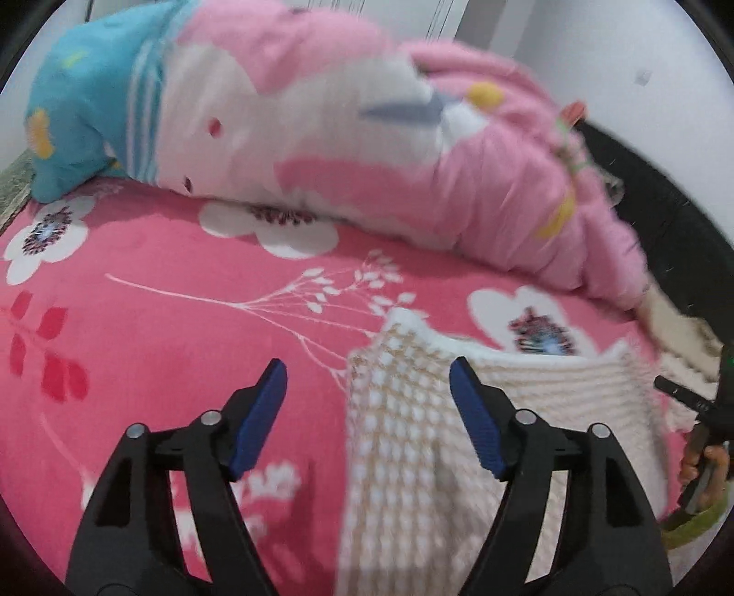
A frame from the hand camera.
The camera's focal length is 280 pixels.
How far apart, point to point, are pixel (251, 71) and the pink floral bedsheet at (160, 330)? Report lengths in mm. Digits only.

296

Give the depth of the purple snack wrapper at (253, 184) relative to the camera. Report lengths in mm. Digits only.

Not in this picture.

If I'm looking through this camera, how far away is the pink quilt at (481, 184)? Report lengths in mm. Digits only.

322

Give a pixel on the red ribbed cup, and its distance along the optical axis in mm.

Not found.

